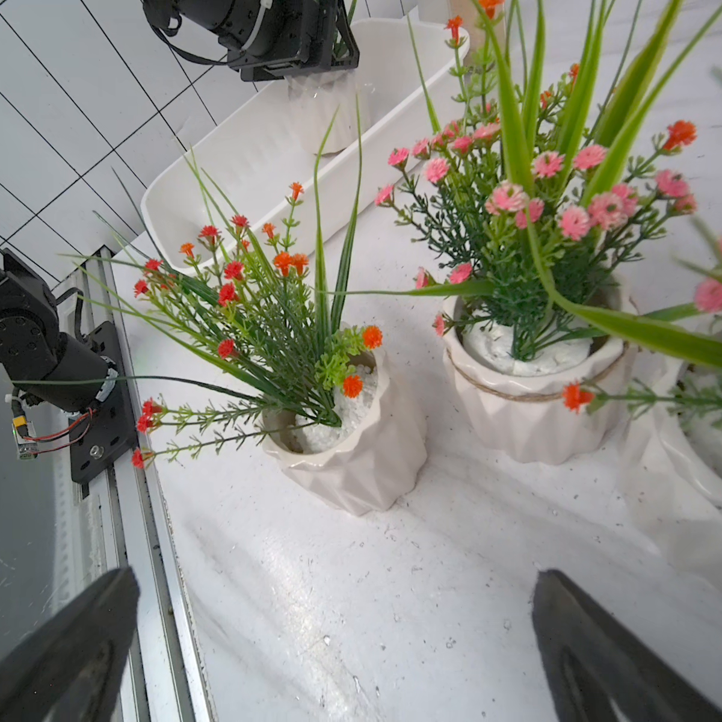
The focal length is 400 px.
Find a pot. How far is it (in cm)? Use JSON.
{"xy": [358, 475], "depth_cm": 21.3}
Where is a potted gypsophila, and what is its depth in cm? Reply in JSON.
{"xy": [515, 201], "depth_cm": 13.0}
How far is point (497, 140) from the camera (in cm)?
15.8
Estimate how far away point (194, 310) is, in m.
0.189
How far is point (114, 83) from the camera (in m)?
0.542
